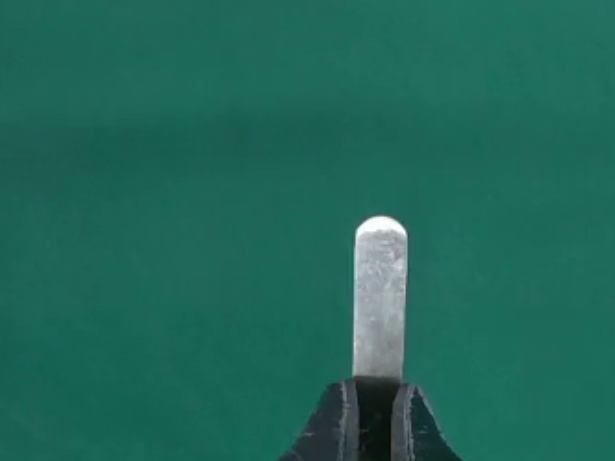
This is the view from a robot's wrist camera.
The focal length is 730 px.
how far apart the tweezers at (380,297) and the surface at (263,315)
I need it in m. 0.139 m
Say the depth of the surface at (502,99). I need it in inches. 10.0 in
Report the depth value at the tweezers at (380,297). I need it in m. 0.142 m
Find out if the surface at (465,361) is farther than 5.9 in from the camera yep
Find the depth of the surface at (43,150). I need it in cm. 26.9 cm
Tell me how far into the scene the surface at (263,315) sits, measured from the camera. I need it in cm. 27.6 cm
